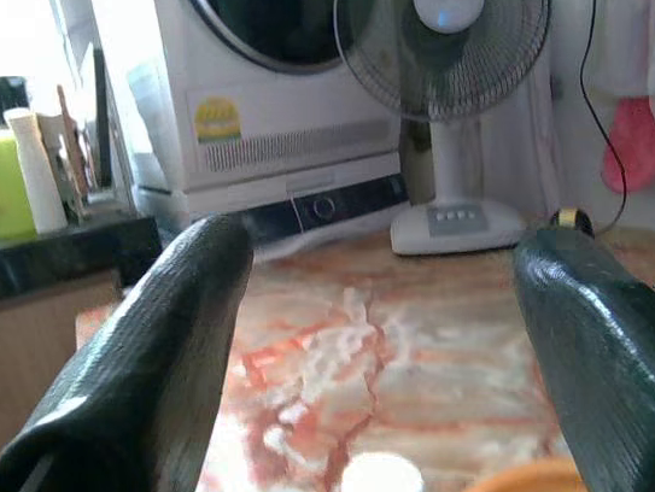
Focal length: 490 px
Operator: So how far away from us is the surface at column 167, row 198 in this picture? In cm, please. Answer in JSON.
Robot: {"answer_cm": 108.4}
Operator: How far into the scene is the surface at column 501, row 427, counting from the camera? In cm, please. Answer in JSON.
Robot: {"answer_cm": 37.9}
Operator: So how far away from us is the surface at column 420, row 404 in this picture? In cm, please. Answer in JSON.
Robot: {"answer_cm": 42.6}
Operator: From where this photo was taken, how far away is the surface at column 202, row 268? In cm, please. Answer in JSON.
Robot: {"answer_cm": 8.1}
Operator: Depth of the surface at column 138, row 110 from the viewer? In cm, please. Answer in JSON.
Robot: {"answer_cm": 111.7}
